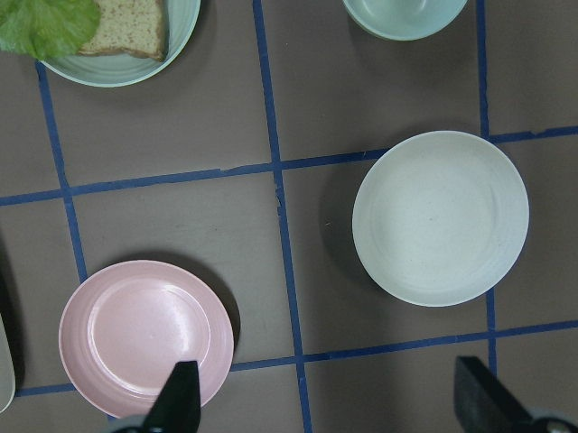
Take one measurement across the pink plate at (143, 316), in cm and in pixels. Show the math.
Physical size ≈ 19.7 cm
Opposite edges: (59, 349), (229, 323)
Apparent size = √((229 - 59)² + (349 - 323)²) = 172 px
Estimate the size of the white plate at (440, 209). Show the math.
Physical size ≈ 19.9 cm
Opposite edges: (360, 258), (520, 178)
Apparent size = √((520 - 360)² + (258 - 178)²) = 179 px
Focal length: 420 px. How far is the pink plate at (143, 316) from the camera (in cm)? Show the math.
Distance = focal length · physical size / apparent size = 420 · 19.7 / 172 = 48.1 cm
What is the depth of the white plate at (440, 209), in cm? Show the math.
Distance = focal length · physical size / apparent size = 420 · 19.9 / 179 = 46.7 cm
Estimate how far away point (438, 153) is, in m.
0.474
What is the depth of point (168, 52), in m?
0.451
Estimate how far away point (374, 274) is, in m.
0.483
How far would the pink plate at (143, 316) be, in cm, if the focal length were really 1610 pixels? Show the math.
Distance = focal length · physical size / apparent size = 1610 · 19.7 / 172 = 184.4 cm
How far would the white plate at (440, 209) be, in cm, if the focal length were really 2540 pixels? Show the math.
Distance = focal length · physical size / apparent size = 2540 · 19.9 / 179 = 282.4 cm
